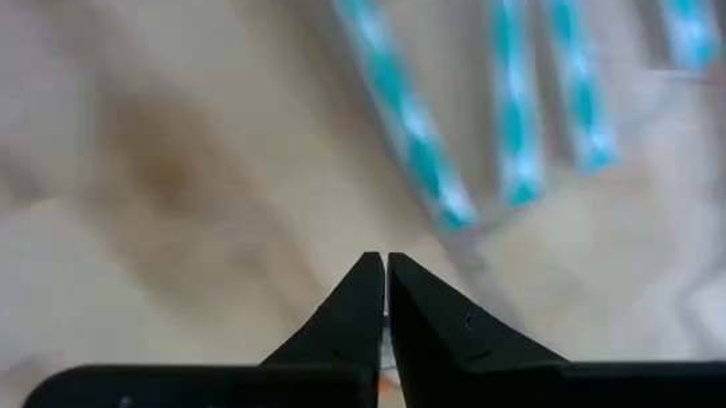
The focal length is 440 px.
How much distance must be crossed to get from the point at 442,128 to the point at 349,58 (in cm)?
4.6

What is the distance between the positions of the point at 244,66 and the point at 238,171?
3.8cm

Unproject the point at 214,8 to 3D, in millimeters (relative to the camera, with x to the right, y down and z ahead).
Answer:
(-50, -65, 143)

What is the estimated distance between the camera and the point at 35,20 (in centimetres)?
13.0

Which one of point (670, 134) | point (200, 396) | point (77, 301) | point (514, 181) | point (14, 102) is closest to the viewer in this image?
point (200, 396)

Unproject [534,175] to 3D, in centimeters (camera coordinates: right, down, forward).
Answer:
(7.4, -1.2, 18.9)

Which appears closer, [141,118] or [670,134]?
[141,118]

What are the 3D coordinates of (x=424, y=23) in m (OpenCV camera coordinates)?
(0.023, -0.067, 0.162)

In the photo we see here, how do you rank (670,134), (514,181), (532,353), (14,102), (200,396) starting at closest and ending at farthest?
1. (200,396)
2. (532,353)
3. (14,102)
4. (514,181)
5. (670,134)

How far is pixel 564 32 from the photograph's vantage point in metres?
0.168

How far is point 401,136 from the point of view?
0.543ft

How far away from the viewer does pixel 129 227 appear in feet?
0.514

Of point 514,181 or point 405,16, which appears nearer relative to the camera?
point 405,16

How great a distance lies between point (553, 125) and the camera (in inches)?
7.20

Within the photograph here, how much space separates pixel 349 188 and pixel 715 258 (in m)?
0.214

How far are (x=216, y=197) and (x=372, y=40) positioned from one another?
0.268 ft

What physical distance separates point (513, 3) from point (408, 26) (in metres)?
0.040

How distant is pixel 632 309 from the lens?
0.782ft

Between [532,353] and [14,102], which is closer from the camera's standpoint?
[532,353]

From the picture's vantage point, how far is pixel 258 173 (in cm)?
16.4

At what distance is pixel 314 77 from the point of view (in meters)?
0.159

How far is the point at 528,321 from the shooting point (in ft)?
0.734

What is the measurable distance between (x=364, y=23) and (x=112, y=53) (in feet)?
0.281
